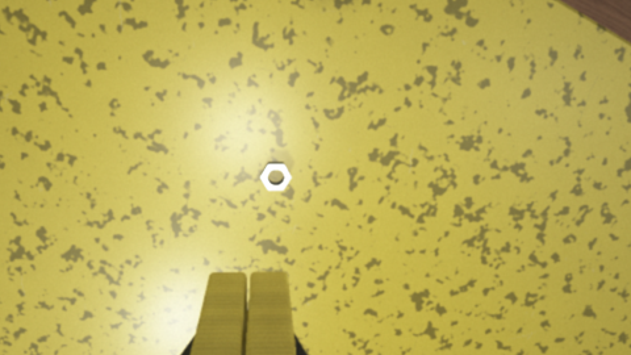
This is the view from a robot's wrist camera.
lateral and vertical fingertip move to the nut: Right 13 millimeters; up 4 millimeters.
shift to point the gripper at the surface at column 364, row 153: Right 54 millimeters; up 17 millimeters.
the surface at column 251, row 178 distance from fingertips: 106 millimeters.
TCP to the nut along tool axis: 102 millimeters.
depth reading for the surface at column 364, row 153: 204 millimeters.
